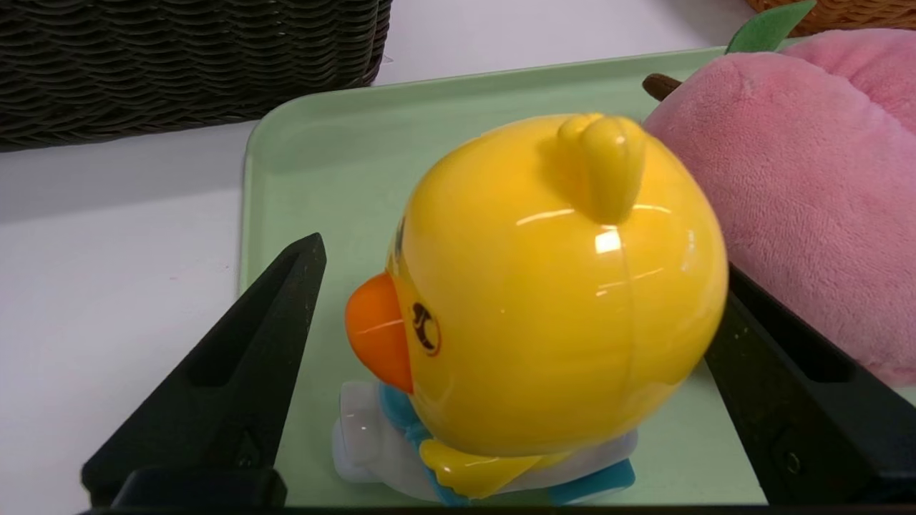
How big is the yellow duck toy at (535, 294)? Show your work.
Actual size ≈ 5.6 cm
Edges: (388, 385), (701, 193)
Size in the image = √((701 - 388)² + (385 - 193)²) = 367 px
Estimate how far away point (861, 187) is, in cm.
11.1
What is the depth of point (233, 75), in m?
0.22
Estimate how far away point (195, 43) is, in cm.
19.3
